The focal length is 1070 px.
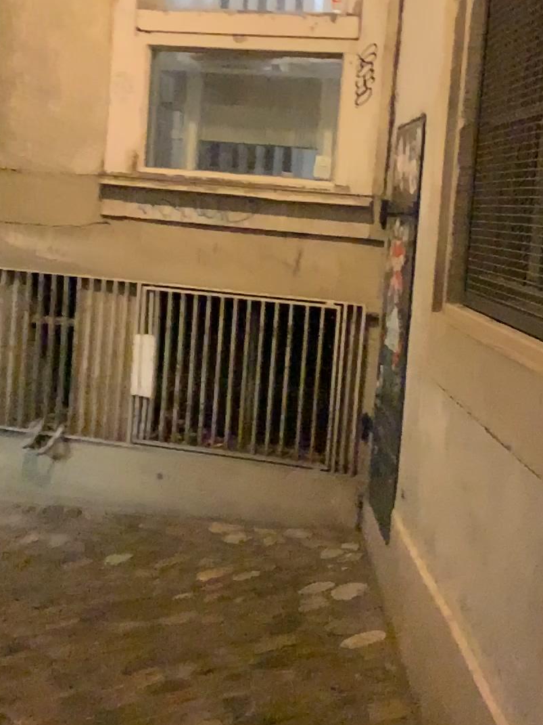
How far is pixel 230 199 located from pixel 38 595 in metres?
1.47

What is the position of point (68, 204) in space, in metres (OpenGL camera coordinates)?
(-0.75, 0.59, -4.01)

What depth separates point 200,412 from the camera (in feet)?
13.0

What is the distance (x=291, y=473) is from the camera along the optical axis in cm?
389

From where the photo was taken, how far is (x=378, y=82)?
3467 mm

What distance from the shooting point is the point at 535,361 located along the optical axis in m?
1.70

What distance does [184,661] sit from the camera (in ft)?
9.14

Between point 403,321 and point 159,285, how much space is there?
1.14 meters

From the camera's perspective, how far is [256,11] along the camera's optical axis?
13.4 feet

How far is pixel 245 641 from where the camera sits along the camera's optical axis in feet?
9.50

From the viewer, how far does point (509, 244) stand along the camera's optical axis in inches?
85.5

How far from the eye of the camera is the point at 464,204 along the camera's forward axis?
97.1 inches

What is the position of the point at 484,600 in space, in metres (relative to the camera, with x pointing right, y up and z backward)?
(0.39, -0.43, -1.96)

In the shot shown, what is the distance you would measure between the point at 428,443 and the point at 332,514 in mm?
1267

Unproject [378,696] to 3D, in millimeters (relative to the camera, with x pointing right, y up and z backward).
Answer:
(252, -782, -2565)
